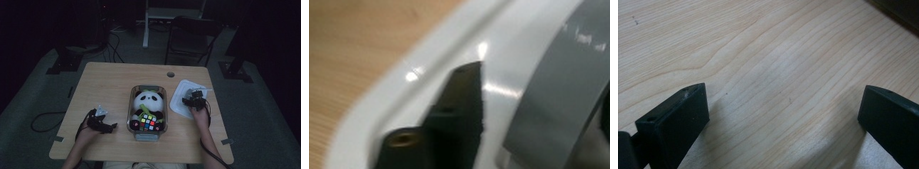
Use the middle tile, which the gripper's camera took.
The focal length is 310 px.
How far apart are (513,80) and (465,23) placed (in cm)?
4.6

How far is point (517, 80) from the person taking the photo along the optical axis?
132mm

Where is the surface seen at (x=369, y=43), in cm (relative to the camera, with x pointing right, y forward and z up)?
(-4.7, 17.7, 2.3)

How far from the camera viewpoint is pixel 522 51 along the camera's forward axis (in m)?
0.140

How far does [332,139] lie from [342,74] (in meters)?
0.036

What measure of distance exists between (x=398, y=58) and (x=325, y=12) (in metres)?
0.066

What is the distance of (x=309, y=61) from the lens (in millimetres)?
185

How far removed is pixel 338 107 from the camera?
0.165 metres

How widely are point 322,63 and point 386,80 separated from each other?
44mm

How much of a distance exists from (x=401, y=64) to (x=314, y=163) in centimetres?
6.0

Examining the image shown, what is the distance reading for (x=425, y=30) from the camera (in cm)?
16.8

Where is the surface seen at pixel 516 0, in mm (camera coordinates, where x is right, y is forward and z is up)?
(30, 158, 44)

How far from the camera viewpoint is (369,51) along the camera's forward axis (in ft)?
0.571

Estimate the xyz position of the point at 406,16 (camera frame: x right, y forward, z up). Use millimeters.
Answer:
(-28, 177, 38)

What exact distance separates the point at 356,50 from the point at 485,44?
0.072 m

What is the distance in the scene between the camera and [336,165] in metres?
0.148

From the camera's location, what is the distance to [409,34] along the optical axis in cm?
17.0

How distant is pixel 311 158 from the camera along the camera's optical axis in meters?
0.157
